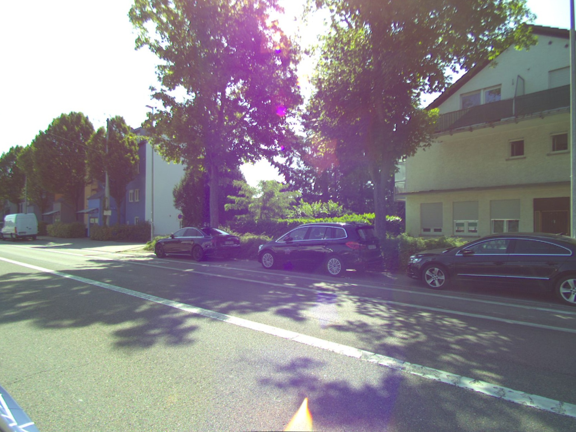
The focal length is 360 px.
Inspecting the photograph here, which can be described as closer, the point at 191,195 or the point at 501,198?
the point at 501,198

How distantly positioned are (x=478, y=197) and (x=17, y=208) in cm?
6116

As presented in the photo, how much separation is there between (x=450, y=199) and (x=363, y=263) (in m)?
10.9

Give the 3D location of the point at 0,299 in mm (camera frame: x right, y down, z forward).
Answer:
(-5497, 1556, 6786)

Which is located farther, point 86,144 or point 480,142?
point 86,144

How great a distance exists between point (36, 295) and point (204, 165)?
12.7 metres

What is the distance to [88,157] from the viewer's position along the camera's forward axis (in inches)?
1261

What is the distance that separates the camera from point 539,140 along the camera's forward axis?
16.1 m

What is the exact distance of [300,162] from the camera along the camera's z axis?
1461 inches

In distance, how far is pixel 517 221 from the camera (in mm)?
16956

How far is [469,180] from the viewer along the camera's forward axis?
18254 millimetres

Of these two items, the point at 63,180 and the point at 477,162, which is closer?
the point at 477,162

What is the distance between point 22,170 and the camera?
146 feet

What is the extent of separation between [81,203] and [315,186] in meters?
29.9

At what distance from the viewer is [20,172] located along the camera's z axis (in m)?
52.0

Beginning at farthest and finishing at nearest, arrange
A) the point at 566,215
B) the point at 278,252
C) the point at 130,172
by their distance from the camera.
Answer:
the point at 130,172 → the point at 566,215 → the point at 278,252

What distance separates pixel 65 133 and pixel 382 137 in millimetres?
36909

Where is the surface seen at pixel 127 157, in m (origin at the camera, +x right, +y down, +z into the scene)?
(-14.15, -5.04, 31.51)

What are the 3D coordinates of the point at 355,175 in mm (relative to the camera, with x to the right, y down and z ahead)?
(6504, -3754, 34494)

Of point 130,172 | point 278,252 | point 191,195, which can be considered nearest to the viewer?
point 278,252

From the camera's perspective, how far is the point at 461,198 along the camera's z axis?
60.8ft

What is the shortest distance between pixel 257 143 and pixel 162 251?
26.5 feet

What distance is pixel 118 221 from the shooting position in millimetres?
33292
